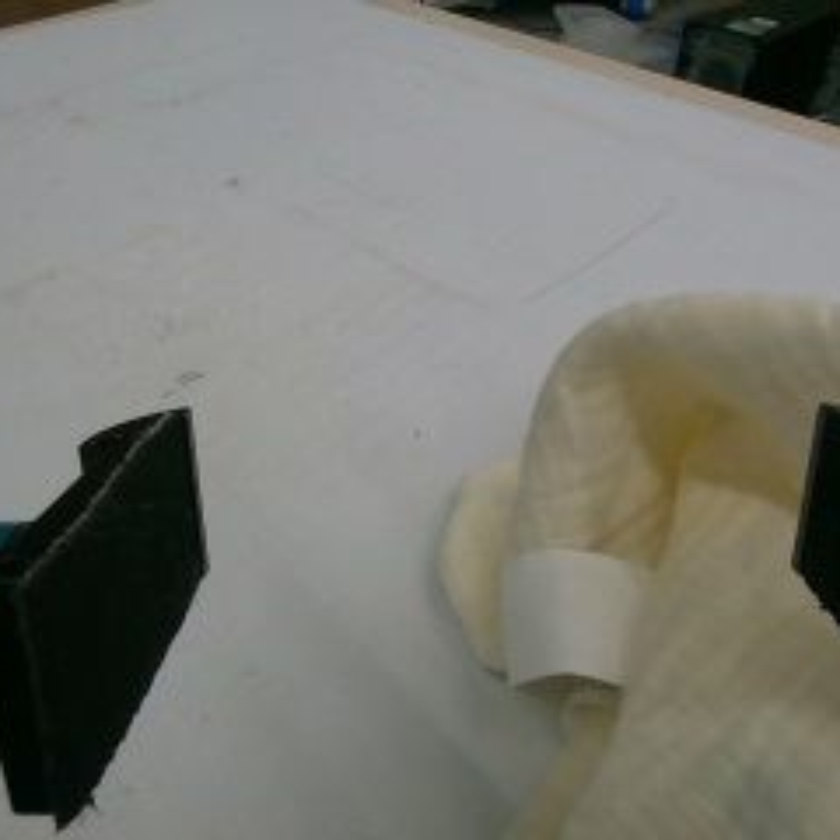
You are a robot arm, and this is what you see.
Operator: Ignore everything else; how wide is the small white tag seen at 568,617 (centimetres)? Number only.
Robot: 2.8
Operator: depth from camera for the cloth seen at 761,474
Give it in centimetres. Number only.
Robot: 16.0
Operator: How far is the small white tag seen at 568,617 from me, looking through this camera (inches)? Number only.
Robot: 6.2
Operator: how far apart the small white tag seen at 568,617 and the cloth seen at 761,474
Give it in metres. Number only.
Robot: 0.051
